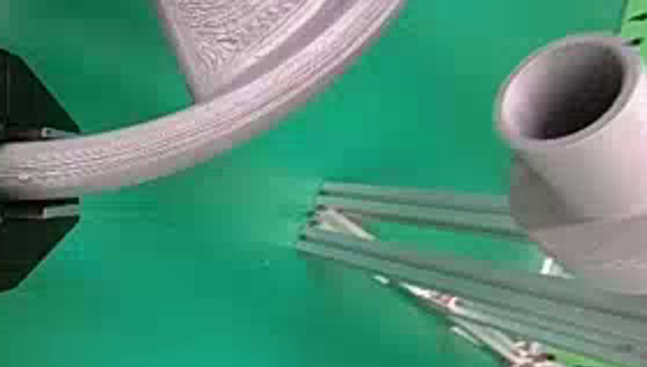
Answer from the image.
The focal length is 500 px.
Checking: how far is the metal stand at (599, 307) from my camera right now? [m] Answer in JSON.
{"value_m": 0.244}
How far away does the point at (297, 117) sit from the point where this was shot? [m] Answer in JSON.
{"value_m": 0.399}
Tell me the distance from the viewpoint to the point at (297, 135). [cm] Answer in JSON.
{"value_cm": 39.9}
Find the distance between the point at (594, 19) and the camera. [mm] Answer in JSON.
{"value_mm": 767}
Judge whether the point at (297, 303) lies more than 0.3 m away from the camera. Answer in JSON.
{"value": true}
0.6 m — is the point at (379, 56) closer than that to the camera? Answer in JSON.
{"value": true}
